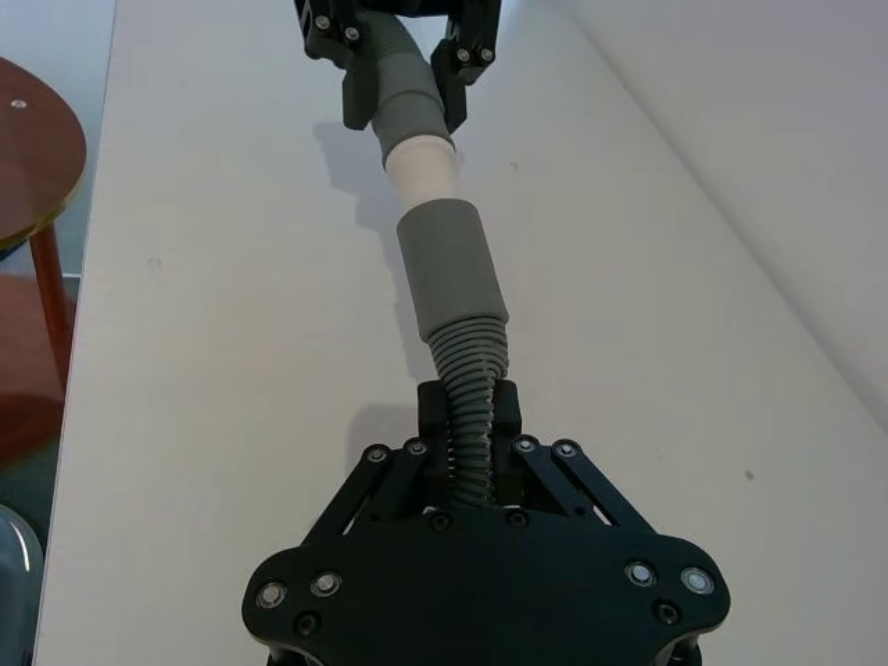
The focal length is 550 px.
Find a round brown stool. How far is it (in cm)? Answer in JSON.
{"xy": [42, 135], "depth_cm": 71.2}
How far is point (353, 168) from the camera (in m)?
0.356
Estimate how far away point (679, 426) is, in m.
0.326
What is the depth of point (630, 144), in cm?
56.5
